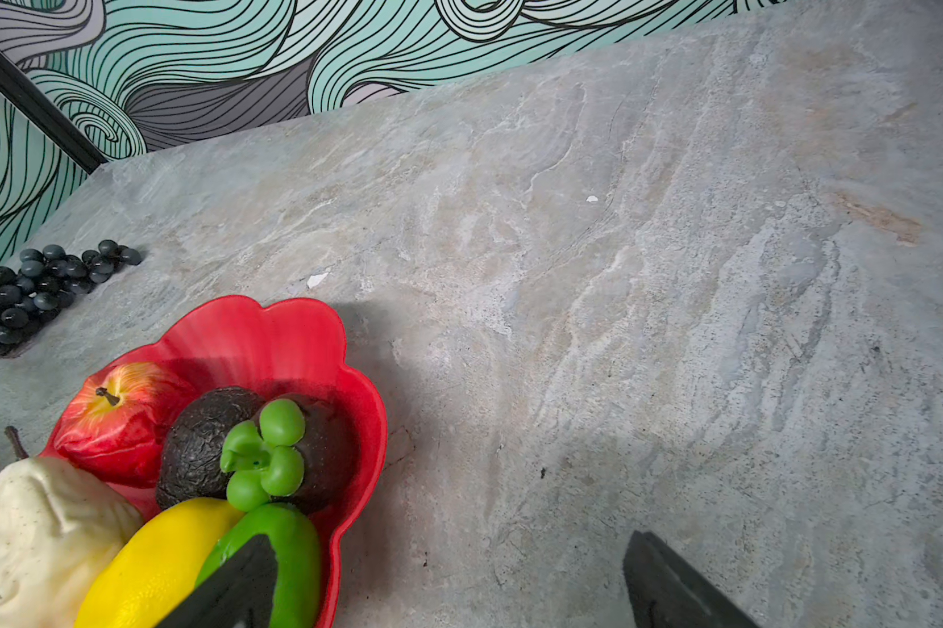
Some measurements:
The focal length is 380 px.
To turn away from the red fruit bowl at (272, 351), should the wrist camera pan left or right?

right

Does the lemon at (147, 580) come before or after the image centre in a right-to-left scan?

after

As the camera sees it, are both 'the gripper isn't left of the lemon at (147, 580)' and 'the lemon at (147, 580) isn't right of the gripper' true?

yes

